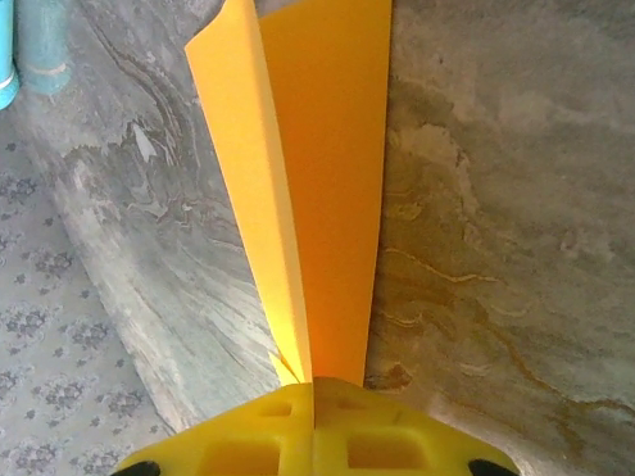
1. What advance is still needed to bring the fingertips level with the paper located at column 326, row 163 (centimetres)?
Roughly 2.1 centimetres.
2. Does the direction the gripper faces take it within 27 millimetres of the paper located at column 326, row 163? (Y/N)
N.
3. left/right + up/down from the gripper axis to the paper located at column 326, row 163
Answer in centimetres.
Right: 0.2 centimetres; up: 4.0 centimetres.
